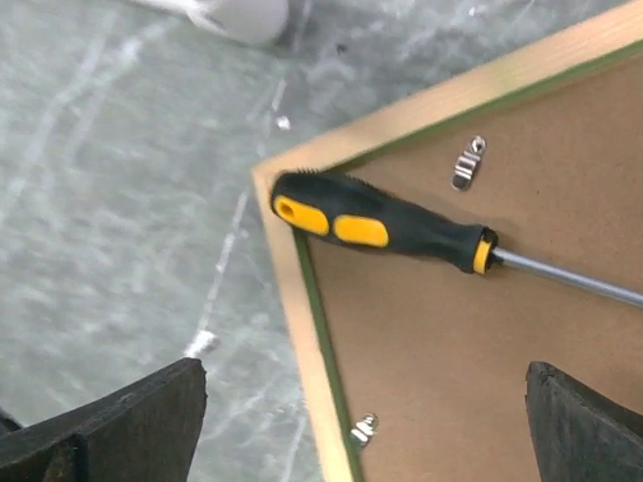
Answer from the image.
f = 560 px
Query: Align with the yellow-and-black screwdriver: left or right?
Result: Left
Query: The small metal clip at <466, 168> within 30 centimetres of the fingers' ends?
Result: Yes
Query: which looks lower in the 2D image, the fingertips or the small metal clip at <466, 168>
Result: The fingertips
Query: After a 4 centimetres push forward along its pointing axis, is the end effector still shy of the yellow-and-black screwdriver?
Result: Yes
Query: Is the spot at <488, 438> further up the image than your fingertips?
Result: No
